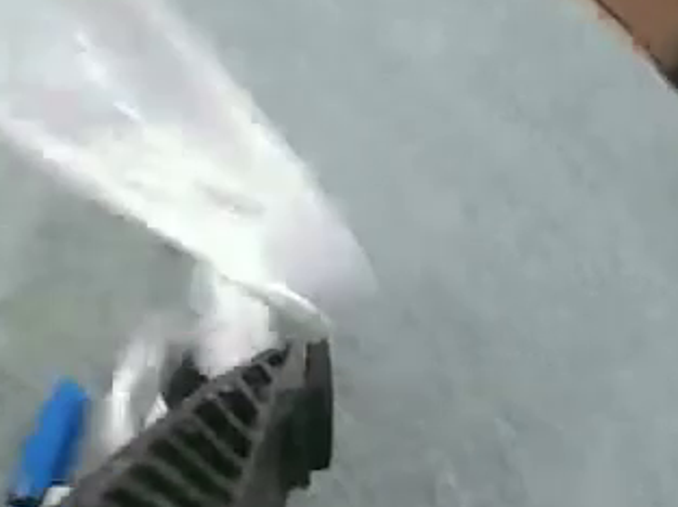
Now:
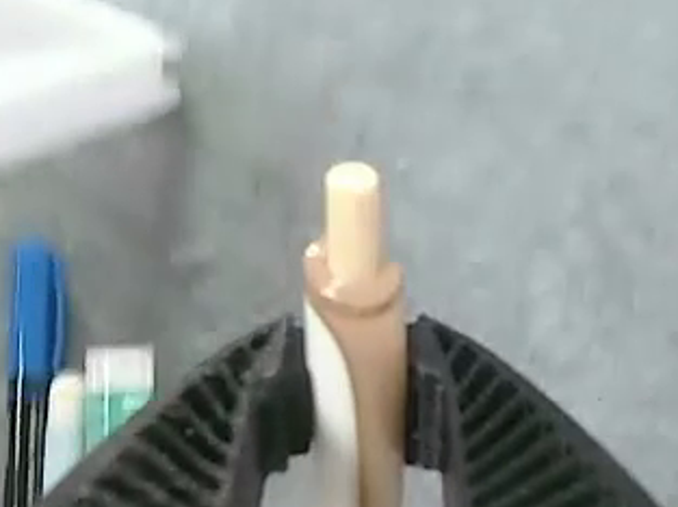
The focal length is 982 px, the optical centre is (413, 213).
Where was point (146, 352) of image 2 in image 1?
hidden
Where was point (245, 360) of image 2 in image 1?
on the gripper
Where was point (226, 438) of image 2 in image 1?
on the gripper
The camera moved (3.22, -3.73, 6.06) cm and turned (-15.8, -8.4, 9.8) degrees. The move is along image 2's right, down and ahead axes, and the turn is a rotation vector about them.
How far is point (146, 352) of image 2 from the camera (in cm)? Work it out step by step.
In image 1: hidden, so can't triangulate
Depth by eye: about 29.6 cm
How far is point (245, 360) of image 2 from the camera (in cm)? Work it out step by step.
In image 1: it moves with the camera, so can't triangulate
Depth by eye: about 12.4 cm
